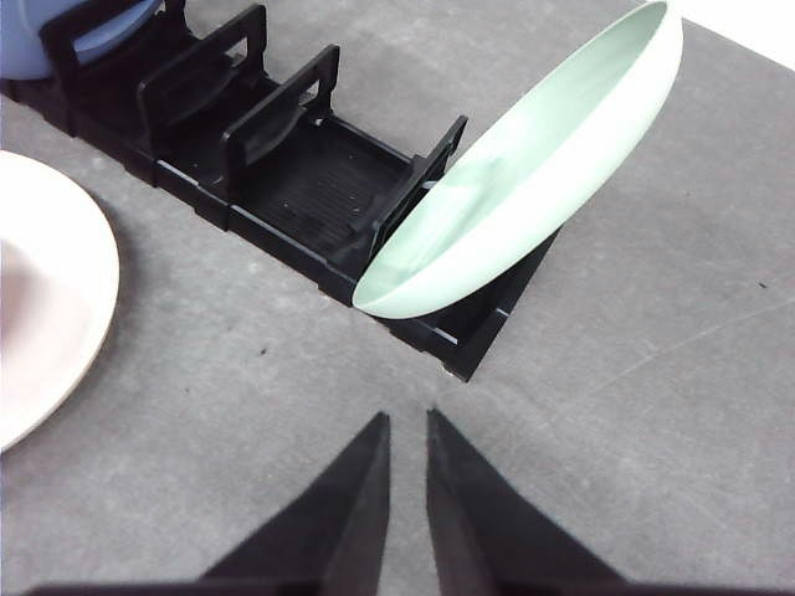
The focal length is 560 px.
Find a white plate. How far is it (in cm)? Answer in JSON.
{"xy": [487, 232], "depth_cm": 19.5}
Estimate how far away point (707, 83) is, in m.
0.52
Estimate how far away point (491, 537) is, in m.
0.08
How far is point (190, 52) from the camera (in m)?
0.32
